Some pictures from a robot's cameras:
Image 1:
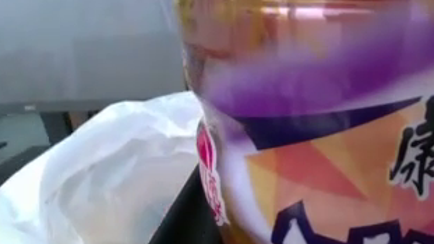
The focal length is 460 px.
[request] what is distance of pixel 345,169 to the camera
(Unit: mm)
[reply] 63
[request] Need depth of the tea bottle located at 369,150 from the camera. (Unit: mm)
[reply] 61
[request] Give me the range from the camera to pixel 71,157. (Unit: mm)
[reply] 415
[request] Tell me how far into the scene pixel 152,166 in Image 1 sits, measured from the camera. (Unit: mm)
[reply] 489
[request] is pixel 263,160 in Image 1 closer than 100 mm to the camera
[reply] yep
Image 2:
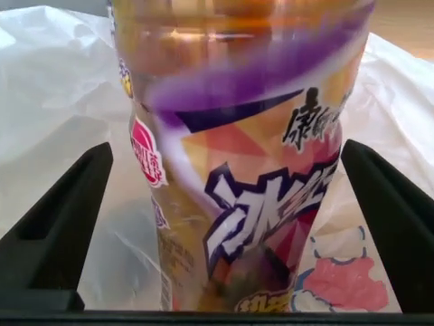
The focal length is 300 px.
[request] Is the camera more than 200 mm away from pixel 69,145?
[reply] nope
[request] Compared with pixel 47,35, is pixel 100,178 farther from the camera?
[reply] yep
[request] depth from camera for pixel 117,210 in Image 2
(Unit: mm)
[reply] 166
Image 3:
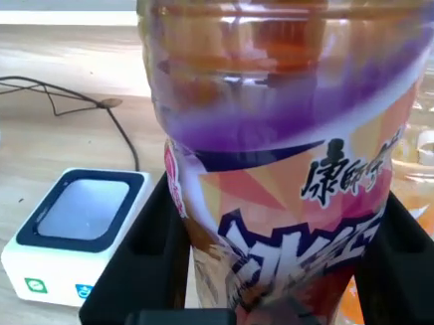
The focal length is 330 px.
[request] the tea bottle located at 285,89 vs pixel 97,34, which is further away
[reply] pixel 97,34
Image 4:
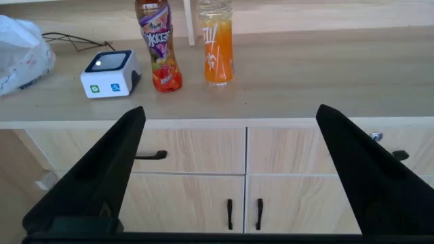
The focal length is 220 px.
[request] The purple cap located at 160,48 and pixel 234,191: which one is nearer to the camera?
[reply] purple cap located at 160,48
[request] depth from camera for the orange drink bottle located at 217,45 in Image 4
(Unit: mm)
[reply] 415
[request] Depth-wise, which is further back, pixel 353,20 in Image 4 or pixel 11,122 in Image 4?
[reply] pixel 353,20 in Image 4
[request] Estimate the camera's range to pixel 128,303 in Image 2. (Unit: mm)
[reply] 160
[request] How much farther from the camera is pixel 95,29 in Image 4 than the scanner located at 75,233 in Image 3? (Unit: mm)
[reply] 531
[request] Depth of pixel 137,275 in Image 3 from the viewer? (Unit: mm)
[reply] 76
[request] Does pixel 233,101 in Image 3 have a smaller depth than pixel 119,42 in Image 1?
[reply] yep
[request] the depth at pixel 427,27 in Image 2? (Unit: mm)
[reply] 291
